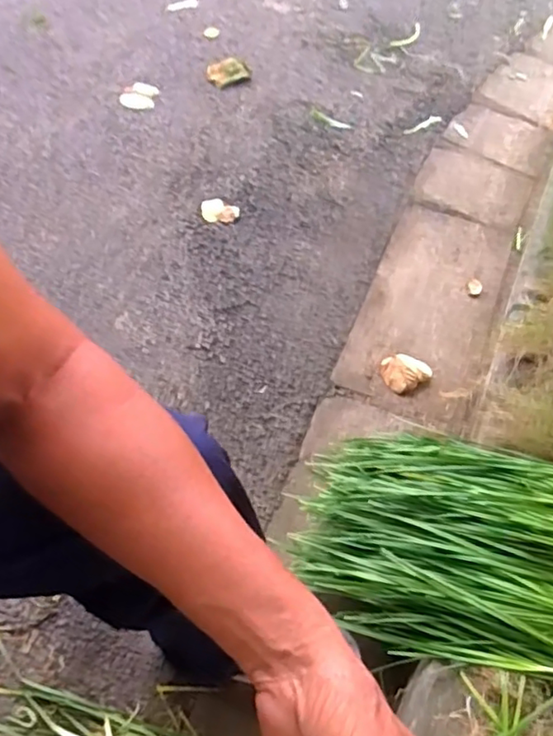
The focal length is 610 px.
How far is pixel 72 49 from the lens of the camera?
147.9 centimetres

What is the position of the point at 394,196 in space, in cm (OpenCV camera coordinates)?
(24.7, -34.1, 126.7)

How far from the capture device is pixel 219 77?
1.42 metres

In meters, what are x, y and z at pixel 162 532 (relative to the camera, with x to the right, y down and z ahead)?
(-0.061, 0.091, 0.331)

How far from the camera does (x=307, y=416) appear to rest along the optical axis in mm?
997

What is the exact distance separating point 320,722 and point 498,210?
1163 mm

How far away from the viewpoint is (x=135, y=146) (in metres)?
1.30

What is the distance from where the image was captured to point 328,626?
0.32 m

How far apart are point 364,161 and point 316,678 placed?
3.881ft

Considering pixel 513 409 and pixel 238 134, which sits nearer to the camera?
pixel 513 409

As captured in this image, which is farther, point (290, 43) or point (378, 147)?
point (290, 43)

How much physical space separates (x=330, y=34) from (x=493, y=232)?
0.67 m

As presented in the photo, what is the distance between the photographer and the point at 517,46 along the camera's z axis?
60.97 inches

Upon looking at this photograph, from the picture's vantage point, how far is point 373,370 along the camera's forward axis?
1.04 metres

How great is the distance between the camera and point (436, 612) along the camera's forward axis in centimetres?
71.7

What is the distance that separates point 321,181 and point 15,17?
854 millimetres

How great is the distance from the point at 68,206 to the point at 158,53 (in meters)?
0.48

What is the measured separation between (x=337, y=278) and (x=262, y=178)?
0.28 m

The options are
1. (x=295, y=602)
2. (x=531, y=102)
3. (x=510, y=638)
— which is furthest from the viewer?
(x=531, y=102)

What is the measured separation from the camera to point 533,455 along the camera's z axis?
0.82 m

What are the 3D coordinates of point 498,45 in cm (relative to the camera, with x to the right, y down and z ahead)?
(55.2, -77.8, 154.0)

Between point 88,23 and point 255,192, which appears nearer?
point 255,192

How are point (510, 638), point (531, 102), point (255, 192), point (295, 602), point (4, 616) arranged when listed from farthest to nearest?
1. point (531, 102)
2. point (255, 192)
3. point (4, 616)
4. point (510, 638)
5. point (295, 602)
